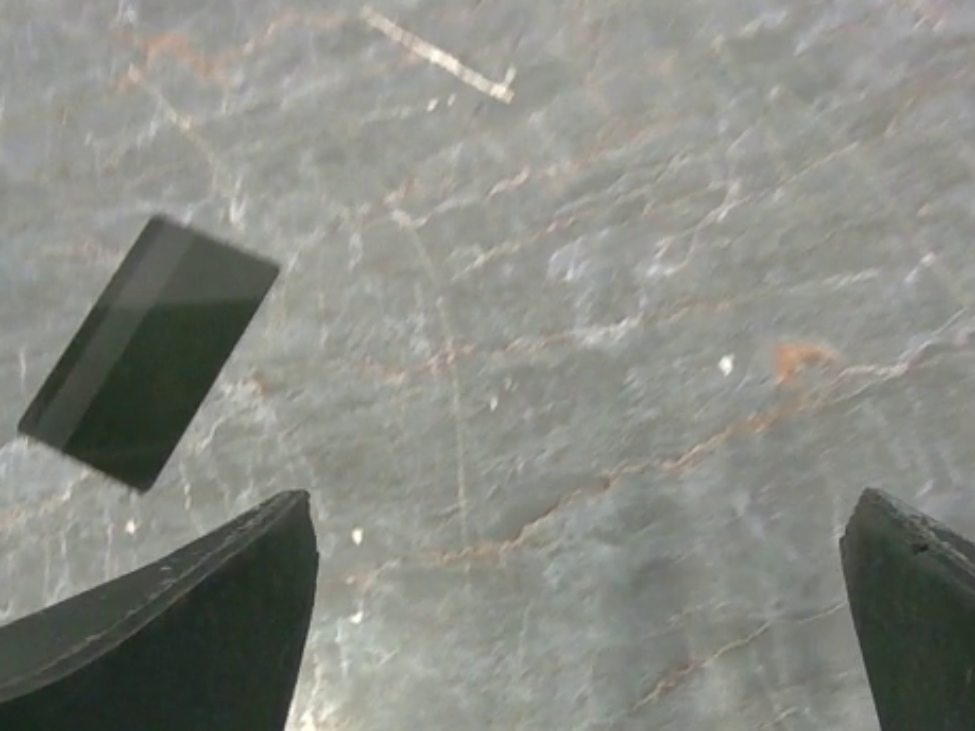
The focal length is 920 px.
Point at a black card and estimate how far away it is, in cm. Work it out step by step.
Location: (132, 379)
Endpoints: (81, 462), (213, 239)
Size in the image = √((213 - 81)² + (462 - 239)²) = 259 px
Actual size ≈ 8.4 cm
Distance from the camera = focal length × actual size / size in the image = 920 × 8.4 / 259 = 29.8 cm
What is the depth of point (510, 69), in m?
0.322
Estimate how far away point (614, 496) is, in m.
0.273
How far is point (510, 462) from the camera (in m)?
0.279
